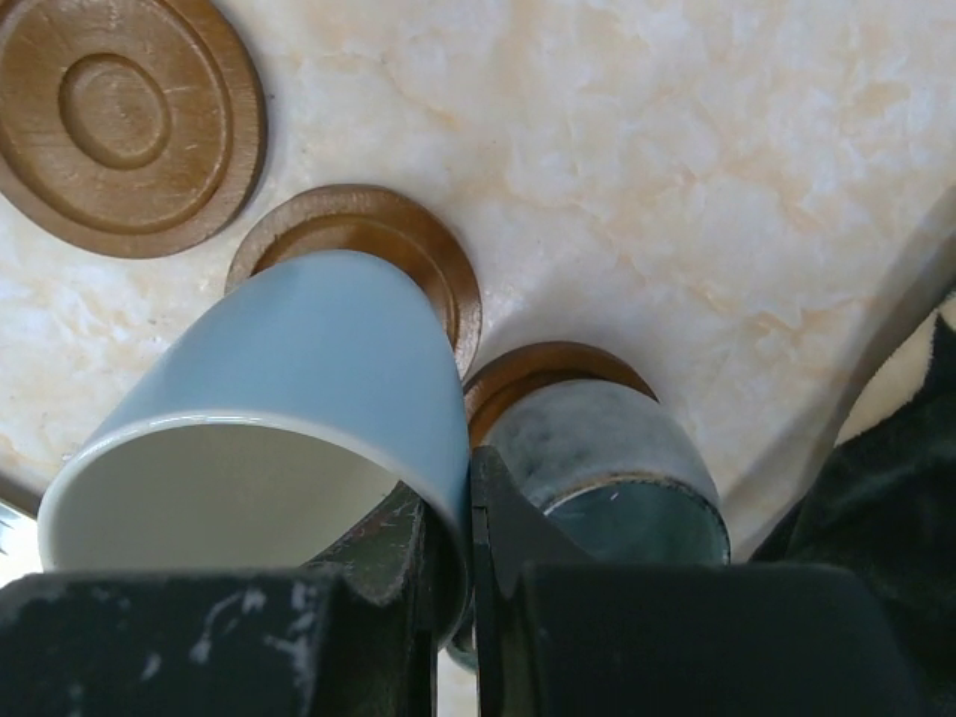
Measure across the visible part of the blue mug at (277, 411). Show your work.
Actual span ≈ 7.3 cm
Endpoints: (95, 432), (460, 392)
Span in the image = √((460 - 95)² + (432 - 392)²) = 367 px
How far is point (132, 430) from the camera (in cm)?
9.9
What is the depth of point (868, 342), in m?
0.281
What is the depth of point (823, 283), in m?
0.269
